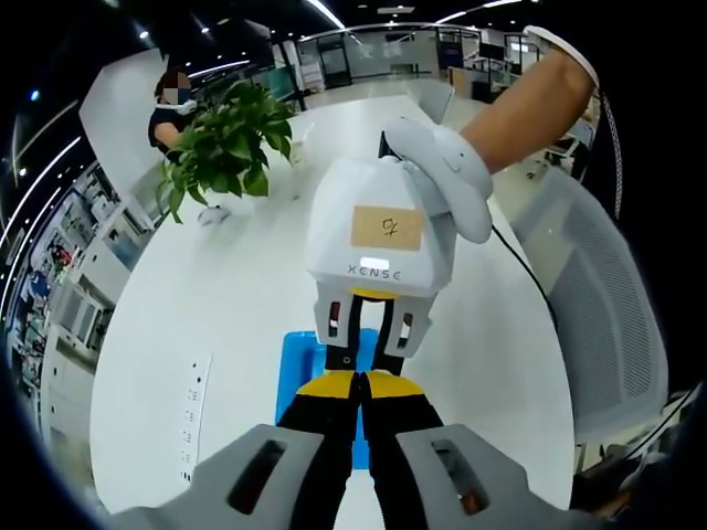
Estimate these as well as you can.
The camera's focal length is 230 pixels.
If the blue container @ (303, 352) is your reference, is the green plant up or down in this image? Up
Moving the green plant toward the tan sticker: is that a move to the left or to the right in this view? Right
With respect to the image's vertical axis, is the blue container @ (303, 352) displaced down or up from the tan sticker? Down
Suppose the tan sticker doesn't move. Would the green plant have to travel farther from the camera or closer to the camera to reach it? Closer
